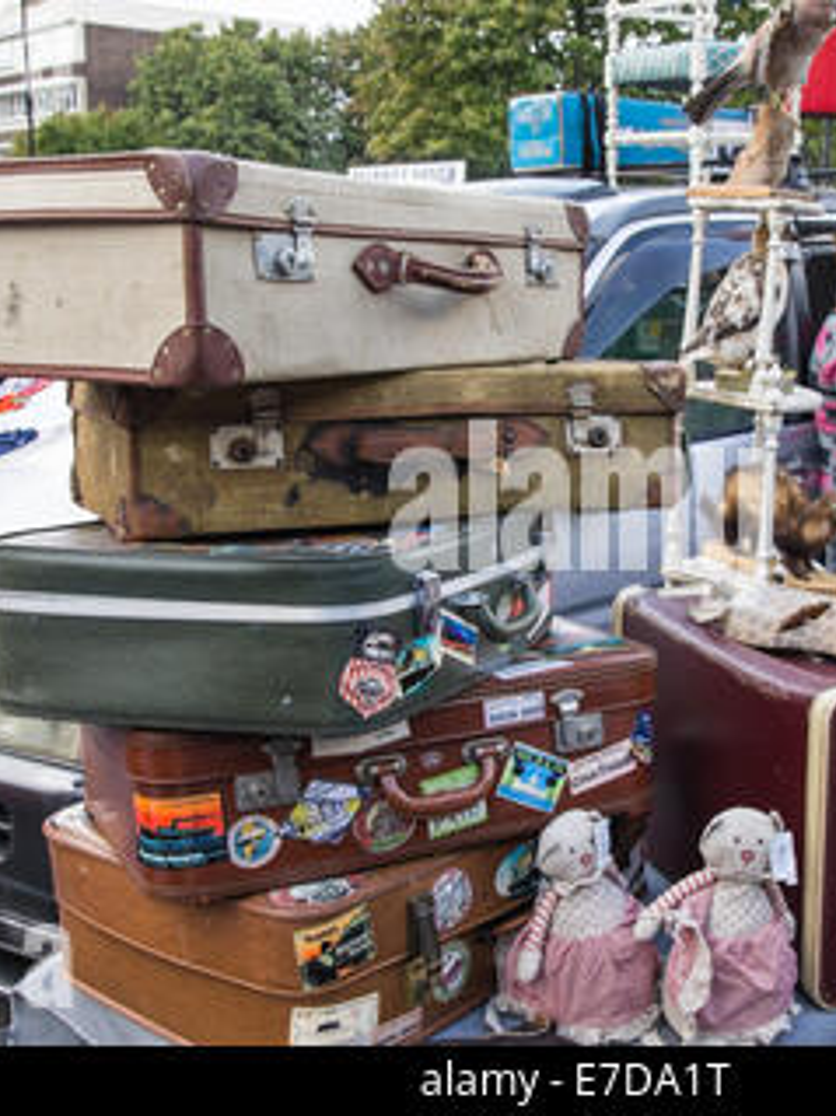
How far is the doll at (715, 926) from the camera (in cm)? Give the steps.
Endpoints: (725, 809), (725, 1045)
Physical span: about 36.1 cm
Span in pixels = 1045 - 809 = 236 px
Focal length: about 1190 px
Depth = focal length * physical span / span in pixels = 1190 * 36.1 / 236 = 182.0 cm
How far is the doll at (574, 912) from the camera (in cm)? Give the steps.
Endpoints: (575, 809), (575, 1044)
Physical span: about 36.1 cm
Span in pixels = 1044 - 809 = 235 px
Depth = focal length * physical span / span in pixels = 1190 * 36.1 / 235 = 182.8 cm
